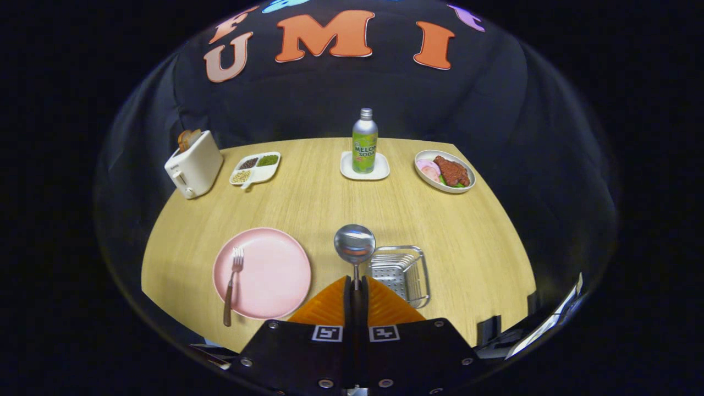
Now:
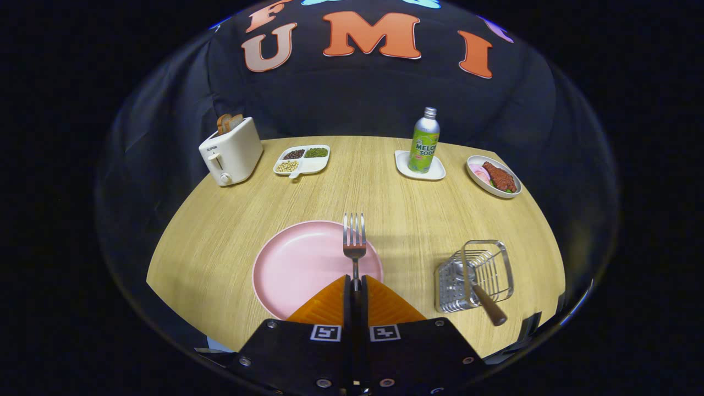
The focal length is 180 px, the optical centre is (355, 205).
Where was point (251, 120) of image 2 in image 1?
[208, 133]
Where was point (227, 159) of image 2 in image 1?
[189, 175]
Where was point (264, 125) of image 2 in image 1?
[227, 132]
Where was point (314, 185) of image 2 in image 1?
[263, 193]
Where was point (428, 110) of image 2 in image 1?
[363, 112]
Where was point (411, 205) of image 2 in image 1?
[349, 207]
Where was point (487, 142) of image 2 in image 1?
[447, 134]
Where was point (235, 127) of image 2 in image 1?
[194, 144]
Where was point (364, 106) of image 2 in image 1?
[315, 109]
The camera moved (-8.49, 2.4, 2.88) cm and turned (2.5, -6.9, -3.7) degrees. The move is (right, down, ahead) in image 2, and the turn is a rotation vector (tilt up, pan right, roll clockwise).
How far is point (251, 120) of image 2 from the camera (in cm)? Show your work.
Match in image 1: (208, 133)
Lens distortion: too large to triangulate
Depth ≈ 41.6 cm
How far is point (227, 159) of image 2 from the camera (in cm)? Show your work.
Match in image 1: (189, 175)
Lens distortion: too large to triangulate
Depth ≈ 35.4 cm
